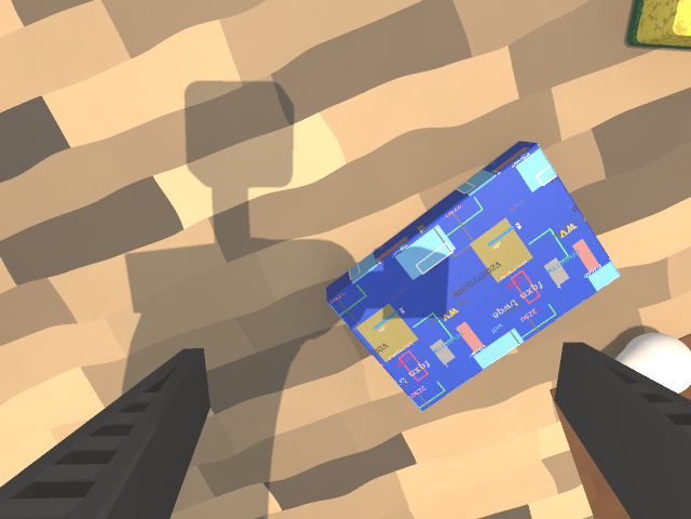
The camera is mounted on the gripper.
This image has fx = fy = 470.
the box near <473, 276> camera range: 9.0in.
the surface at <449, 346> distance from the bulb near <660, 359>: 4.2in.
Euclidean distance the surface at <656, 134> to the box near <473, 276>: 4.6in.
the bulb near <660, 359> z distance from camera: 9.4in.
the surface at <400, 451> depth (from camera): 11.1in.
camera-to-surface at <468, 75> distance: 8.7in.
range to the surface at <73, 68>: 8.3in.
